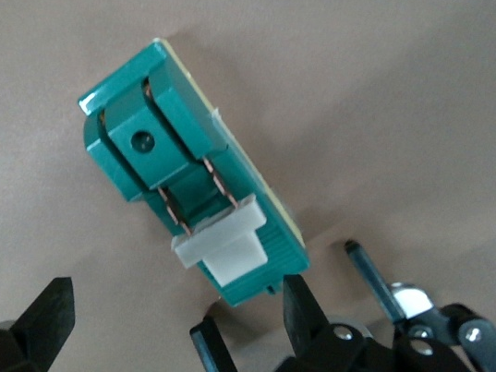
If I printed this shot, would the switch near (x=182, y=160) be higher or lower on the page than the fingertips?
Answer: The switch near (x=182, y=160) is higher in the shot.
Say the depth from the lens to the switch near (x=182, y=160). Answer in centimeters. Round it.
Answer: The switch near (x=182, y=160) sits about 13cm away.
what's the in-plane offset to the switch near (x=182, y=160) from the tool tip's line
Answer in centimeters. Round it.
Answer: 0cm to the right and 6cm up.
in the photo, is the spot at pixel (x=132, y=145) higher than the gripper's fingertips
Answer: Yes.
